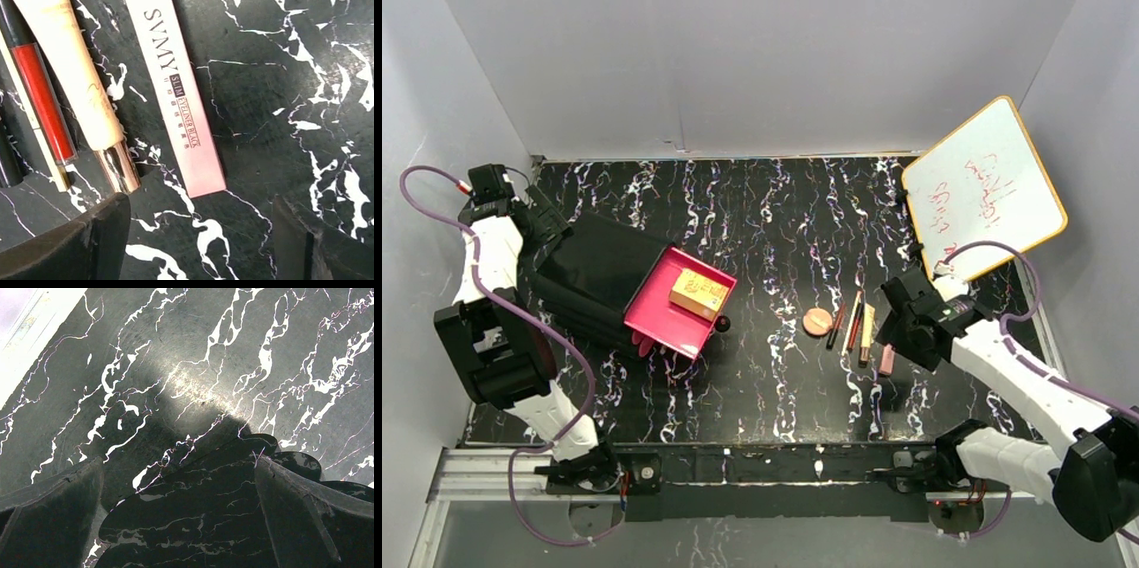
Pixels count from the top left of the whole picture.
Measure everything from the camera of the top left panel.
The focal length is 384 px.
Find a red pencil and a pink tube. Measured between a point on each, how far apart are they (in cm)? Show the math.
Red pencil: pixel (34, 84), depth ≈ 19.5 cm
Pink tube: pixel (166, 65), depth ≈ 18.0 cm
Gap across the image ≈ 7.0 cm
Depth gap = 19.5 − 18.0 = 1.5 cm
Distance = √(gap across the image² + depth gap²) = √(7.0² + 1.5²) = 7.2 cm
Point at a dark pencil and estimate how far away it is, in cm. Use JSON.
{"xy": [10, 8], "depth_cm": 18.0}
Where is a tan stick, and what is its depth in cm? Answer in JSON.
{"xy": [14, 66], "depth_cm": 19.7}
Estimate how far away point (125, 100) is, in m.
0.205
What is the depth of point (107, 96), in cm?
19.8
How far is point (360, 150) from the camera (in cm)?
20.2
